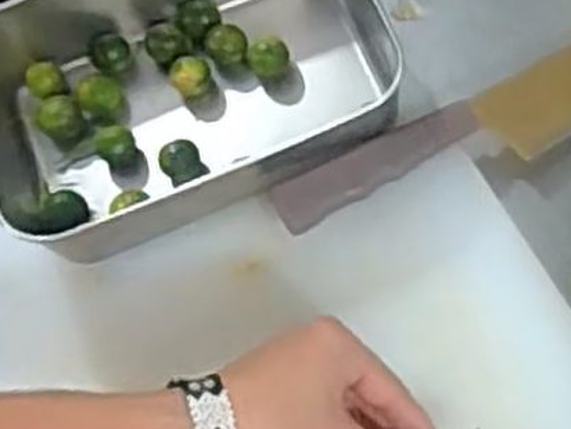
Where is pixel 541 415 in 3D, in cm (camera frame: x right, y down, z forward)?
(13.1, 10.4, 51.1)

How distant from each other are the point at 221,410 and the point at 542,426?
0.582 ft

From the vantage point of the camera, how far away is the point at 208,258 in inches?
22.91

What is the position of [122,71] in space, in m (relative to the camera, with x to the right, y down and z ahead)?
(-0.093, -0.084, 0.610)

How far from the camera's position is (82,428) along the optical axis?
1.381 feet

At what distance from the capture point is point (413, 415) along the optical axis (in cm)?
49.3

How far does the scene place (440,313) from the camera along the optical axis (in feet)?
1.777

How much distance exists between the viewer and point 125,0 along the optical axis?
0.605 metres

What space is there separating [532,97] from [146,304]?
251 millimetres

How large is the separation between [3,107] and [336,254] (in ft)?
0.682

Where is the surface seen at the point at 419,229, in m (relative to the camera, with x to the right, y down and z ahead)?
(0.074, 0.009, 0.556)

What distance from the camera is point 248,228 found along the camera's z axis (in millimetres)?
575

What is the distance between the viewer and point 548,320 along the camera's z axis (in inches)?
20.90

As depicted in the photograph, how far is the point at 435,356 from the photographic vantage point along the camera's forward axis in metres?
0.533

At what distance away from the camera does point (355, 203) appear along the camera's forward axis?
0.558 m
